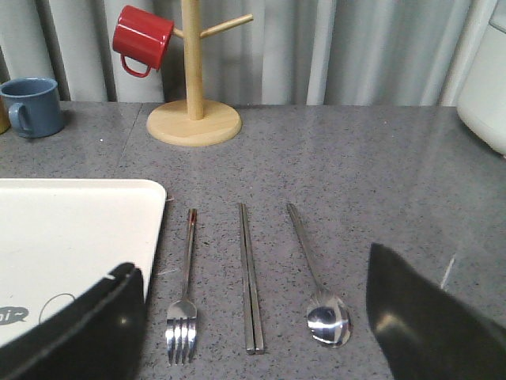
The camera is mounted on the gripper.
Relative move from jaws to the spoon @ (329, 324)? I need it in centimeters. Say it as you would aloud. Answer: six centimetres right, sixteen centimetres down, seventeen centimetres forward
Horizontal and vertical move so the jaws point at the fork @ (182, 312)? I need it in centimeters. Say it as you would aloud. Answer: six centimetres left, fifteen centimetres down
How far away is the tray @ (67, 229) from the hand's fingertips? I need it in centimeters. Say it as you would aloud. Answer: thirty-six centimetres
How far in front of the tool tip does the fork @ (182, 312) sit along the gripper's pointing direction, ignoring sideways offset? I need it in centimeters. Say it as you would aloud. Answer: seventeen centimetres
